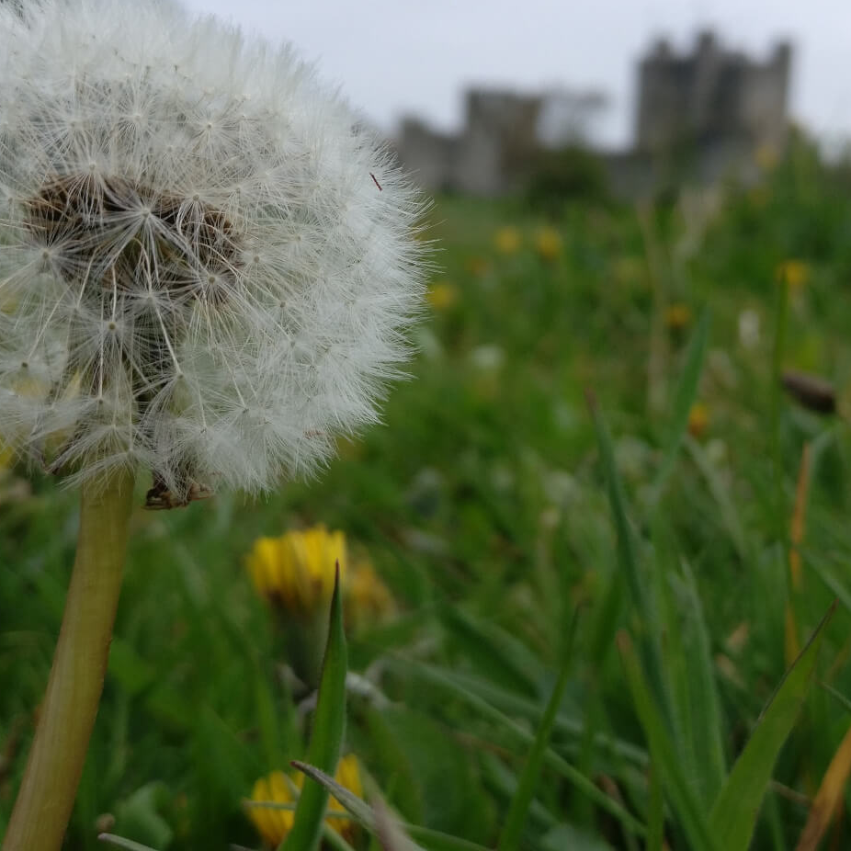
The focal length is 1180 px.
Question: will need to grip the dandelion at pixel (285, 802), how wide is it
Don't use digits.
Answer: Twenty-eight millimetres.

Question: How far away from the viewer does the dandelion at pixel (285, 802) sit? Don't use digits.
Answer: Two hundred seventy-eight millimetres.

